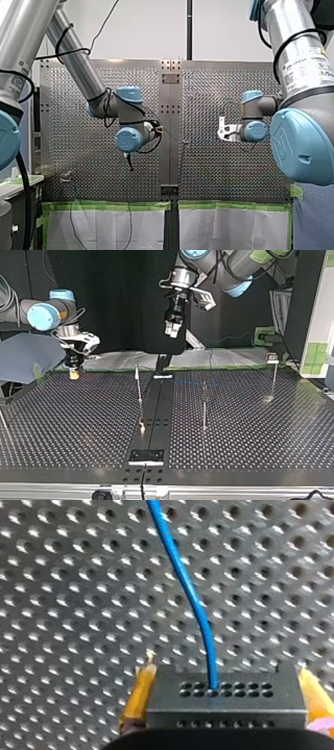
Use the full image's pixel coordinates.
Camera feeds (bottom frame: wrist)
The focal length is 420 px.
> Distance of the black connector near (224, 690) from the lens?
11.3 cm
> I want the one farther from the camera, the surface at (44, 711) or the surface at (326, 657).
the surface at (44, 711)
> Camera-to-surface at (6, 638) range?
34.0 cm
> What's the camera depth reading for the surface at (223, 501)?
25.5 cm
